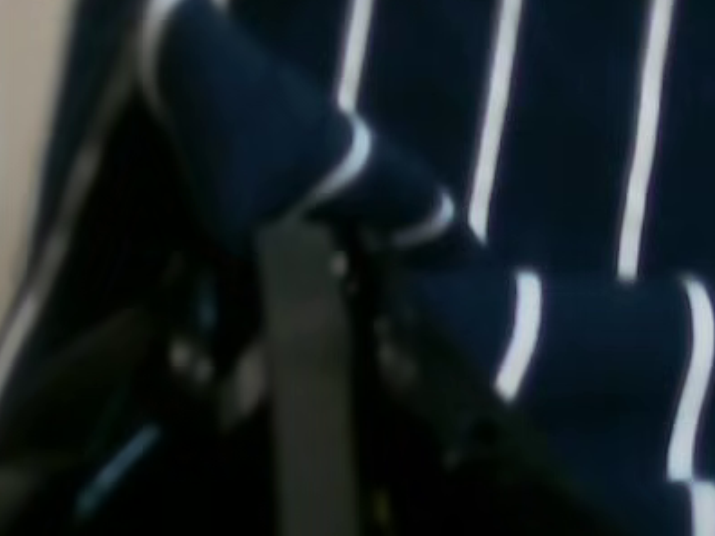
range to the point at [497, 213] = 175 mm
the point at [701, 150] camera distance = 181 mm
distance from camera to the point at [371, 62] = 175 mm
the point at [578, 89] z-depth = 180 mm
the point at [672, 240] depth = 178 mm
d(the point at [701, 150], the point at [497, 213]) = 39 mm
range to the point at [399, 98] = 174 mm
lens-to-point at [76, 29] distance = 180 mm
